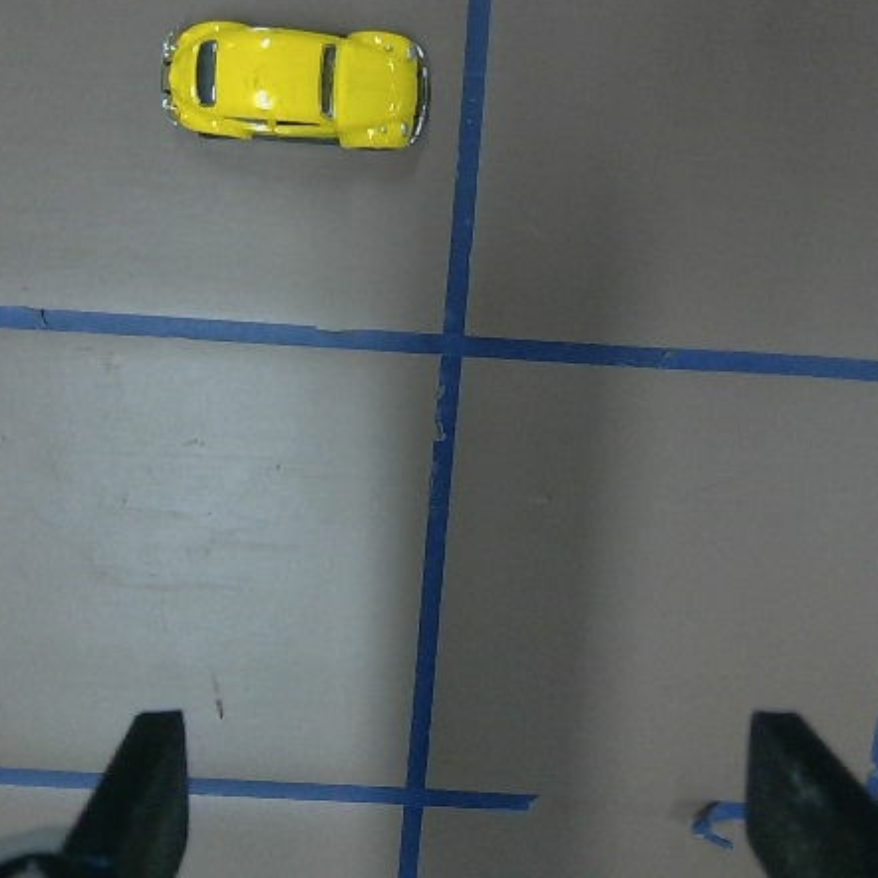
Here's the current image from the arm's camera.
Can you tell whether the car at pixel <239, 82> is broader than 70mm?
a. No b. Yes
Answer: a. No
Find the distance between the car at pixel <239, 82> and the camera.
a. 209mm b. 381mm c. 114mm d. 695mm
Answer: b. 381mm
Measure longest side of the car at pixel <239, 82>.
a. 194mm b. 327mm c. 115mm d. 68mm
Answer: c. 115mm
